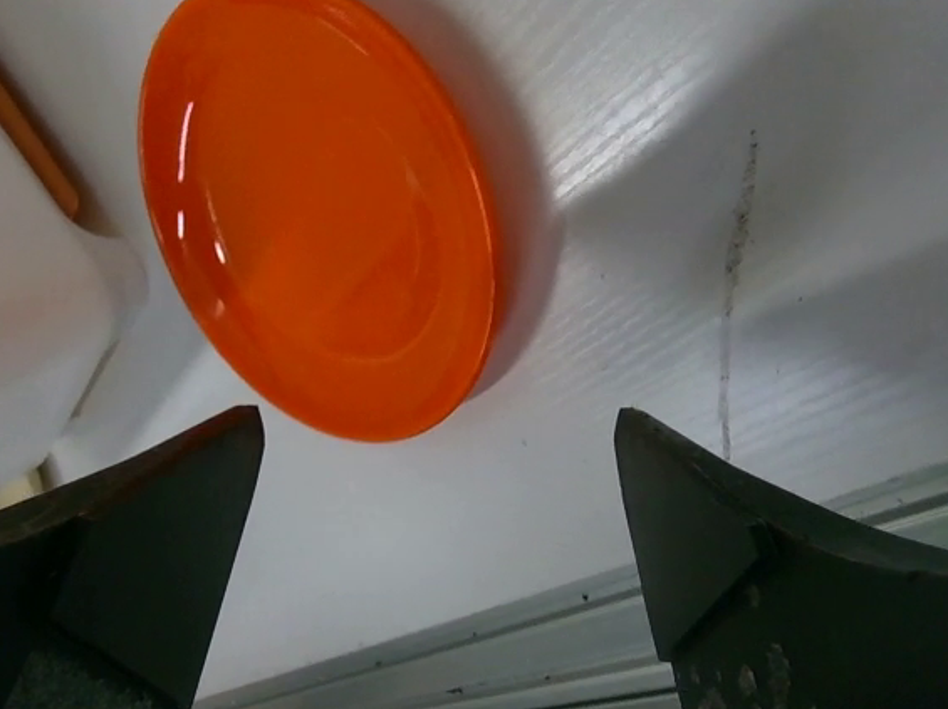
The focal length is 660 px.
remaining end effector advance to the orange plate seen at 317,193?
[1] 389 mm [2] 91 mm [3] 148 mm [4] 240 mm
2
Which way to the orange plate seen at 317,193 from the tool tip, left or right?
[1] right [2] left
2
